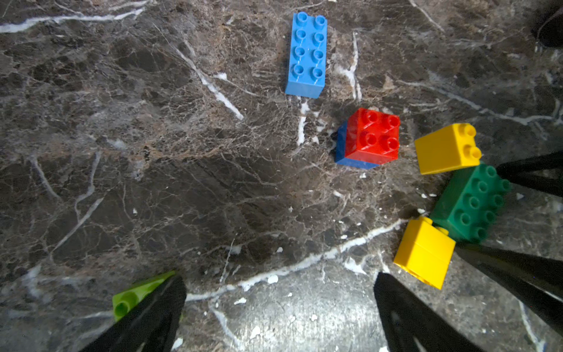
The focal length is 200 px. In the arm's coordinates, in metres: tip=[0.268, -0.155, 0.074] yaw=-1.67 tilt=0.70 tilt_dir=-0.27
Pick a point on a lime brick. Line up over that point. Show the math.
Lime brick: at (133, 297)
Where the gripper would land: (266, 257)
Error right in the picture ≈ -0.085 m
Error up in the picture ≈ -0.015 m
Picture right, in the arm's axes = (cos(yaw), sin(yaw)) = (cos(-1.67), sin(-1.67)) = (-0.099, -0.995)
Picture up, in the arm's axes = (-sin(yaw), cos(yaw)) = (0.995, -0.099)
Move = error right * picture right + error up * picture up = -0.085 * (-0.099, -0.995) + (-0.015) * (0.995, -0.099) = (-0.007, 0.086) m
Target = tip + move = (0.268, -0.155) + (-0.007, 0.086) = (0.261, -0.069) m
Distance to move = sqrt((-0.007)^2 + 0.086^2) = 0.086 m
Lined up already (within 0.02 m)? 0.086 >= 0.02, so no
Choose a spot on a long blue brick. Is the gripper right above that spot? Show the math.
Long blue brick: at (305, 55)
Where the gripper would land: (266, 257)
Error right in the picture ≈ 0.032 m
Error up in the picture ≈ 0.156 m
Picture right, in the arm's axes = (cos(yaw), sin(yaw)) = (cos(-1.67), sin(-1.67)) = (-0.099, -0.995)
Picture up, in the arm's axes = (-sin(yaw), cos(yaw)) = (0.995, -0.099)
Move = error right * picture right + error up * picture up = 0.032 * (-0.099, -0.995) + 0.156 * (0.995, -0.099) = (0.152, -0.047) m
Target = tip + move = (0.268, -0.155) + (0.152, -0.047) = (0.420, -0.202) m
Distance to move = sqrt(0.152^2 + (-0.047)^2) = 0.159 m
Lined up (within 0.02 m)? 0.159 >= 0.02, so no
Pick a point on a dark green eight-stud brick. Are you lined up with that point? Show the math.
Dark green eight-stud brick: at (471, 204)
Where the gripper would land: (266, 257)
Error right in the picture ≈ 0.168 m
Error up in the picture ≈ 0.037 m
Picture right, in the arm's axes = (cos(yaw), sin(yaw)) = (cos(-1.67), sin(-1.67)) = (-0.099, -0.995)
Picture up, in the arm's axes = (-sin(yaw), cos(yaw)) = (0.995, -0.099)
Move = error right * picture right + error up * picture up = 0.168 * (-0.099, -0.995) + 0.037 * (0.995, -0.099) = (0.020, -0.171) m
Target = tip + move = (0.268, -0.155) + (0.020, -0.171) = (0.288, -0.326) m
Distance to move = sqrt(0.020^2 + (-0.171)^2) = 0.172 m
Lined up (within 0.02 m)? 0.172 >= 0.02, so no
